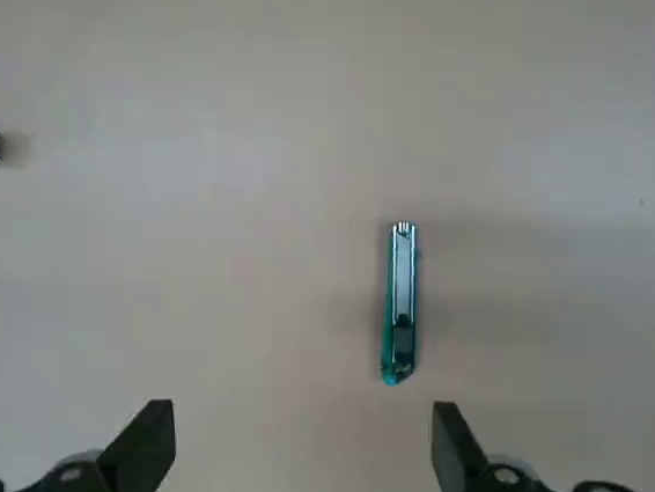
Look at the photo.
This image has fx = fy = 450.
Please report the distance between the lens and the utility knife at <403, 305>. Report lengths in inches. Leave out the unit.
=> 17.9
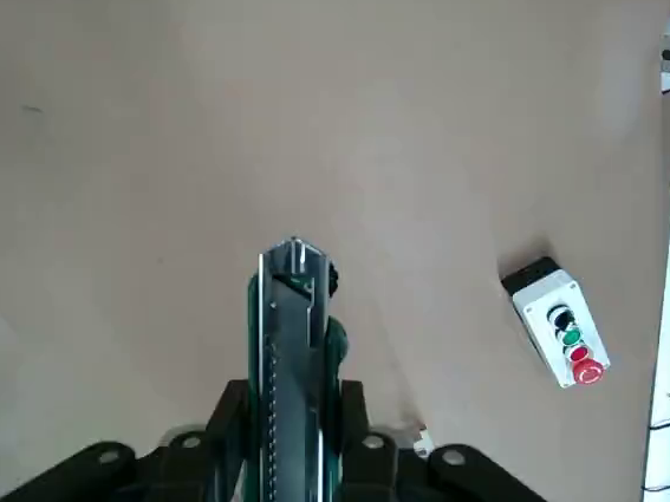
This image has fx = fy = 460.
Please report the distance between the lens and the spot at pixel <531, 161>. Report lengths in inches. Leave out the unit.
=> 21.2
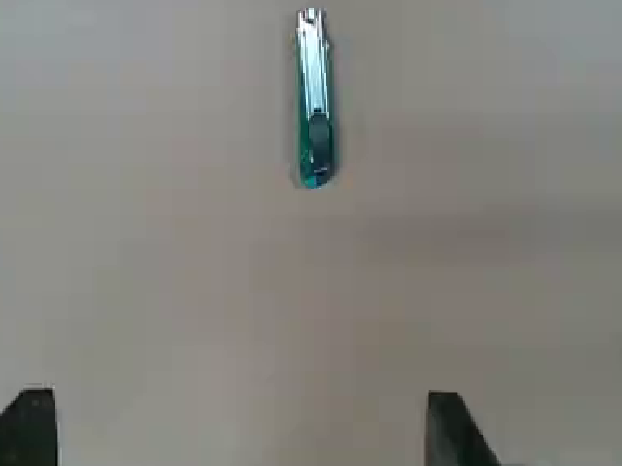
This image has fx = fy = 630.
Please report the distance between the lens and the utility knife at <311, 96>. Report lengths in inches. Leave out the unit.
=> 23.6
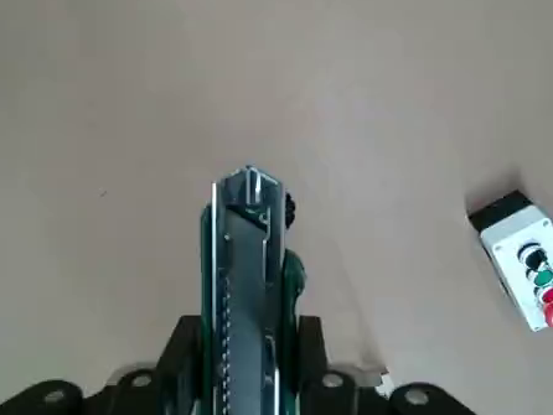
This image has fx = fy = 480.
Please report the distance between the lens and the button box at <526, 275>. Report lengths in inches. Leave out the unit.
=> 22.4
